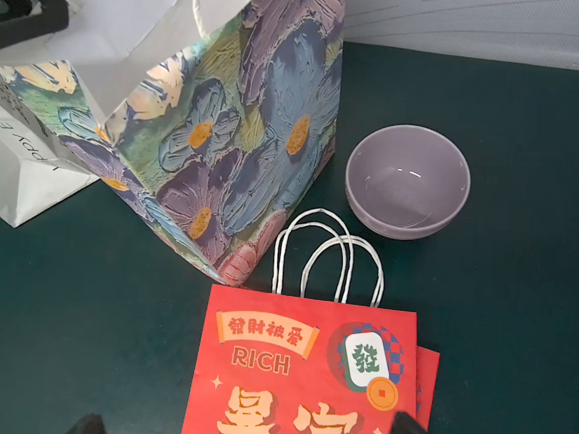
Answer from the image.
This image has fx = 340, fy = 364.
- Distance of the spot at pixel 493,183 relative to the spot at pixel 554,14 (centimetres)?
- about 20.2 centimetres
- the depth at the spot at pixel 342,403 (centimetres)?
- about 33.1 centimetres
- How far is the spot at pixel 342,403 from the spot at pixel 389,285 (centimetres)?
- about 12.6 centimetres
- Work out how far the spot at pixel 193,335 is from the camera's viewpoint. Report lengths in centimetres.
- about 37.4 centimetres
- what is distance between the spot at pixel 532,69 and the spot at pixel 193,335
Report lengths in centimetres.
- about 52.1 centimetres
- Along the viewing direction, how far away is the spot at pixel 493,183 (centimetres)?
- about 43.2 centimetres
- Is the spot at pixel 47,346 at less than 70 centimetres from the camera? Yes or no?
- yes
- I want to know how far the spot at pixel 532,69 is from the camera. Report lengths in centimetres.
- about 49.6 centimetres
